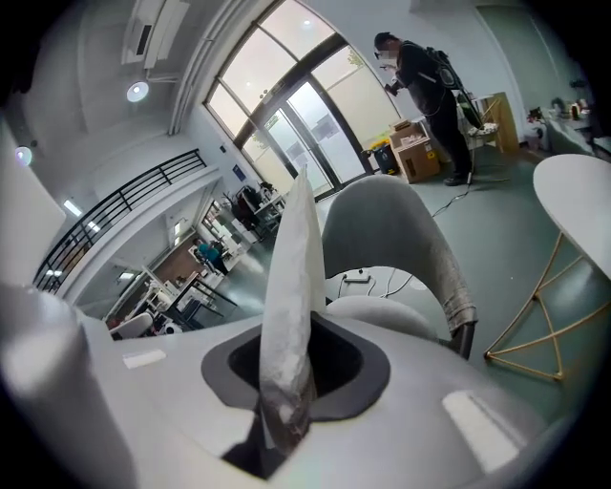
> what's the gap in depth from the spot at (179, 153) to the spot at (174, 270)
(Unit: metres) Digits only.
2.16
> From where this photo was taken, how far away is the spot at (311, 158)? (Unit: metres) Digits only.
2.92
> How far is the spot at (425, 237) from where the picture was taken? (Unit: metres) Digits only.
0.22
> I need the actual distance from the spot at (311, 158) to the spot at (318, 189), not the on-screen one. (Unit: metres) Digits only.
0.76
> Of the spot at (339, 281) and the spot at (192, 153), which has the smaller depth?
spot at (339, 281)
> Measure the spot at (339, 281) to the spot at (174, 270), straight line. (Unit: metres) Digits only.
7.68
